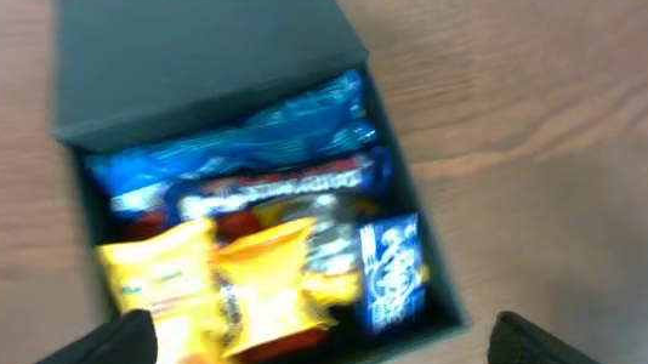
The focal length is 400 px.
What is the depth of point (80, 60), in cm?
25.9
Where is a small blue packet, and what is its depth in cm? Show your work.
Location: (391, 305)
Edge pixels: (393, 219), (393, 328)
Size in pixels = 328 - 219 = 109 px
Physical size ≈ 6.9 cm
Distance = focal length × physical size / size in pixels = 400 × 6.9 / 109 = 25.3 cm
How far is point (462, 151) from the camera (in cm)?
33.5
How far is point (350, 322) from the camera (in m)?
0.266
